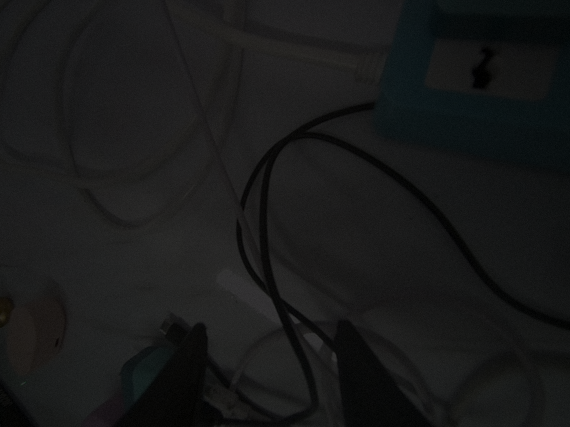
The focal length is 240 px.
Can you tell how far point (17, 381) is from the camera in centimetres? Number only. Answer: 23.5
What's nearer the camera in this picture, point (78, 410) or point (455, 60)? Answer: point (455, 60)
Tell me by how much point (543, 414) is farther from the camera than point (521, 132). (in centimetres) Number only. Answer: 3.0
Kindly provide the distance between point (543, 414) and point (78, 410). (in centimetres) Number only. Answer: 32.2
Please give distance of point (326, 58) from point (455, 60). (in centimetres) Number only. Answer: 5.9
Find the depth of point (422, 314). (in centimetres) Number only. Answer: 12.5
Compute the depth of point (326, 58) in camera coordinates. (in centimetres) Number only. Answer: 12.4
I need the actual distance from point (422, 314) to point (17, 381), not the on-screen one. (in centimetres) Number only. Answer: 38.4
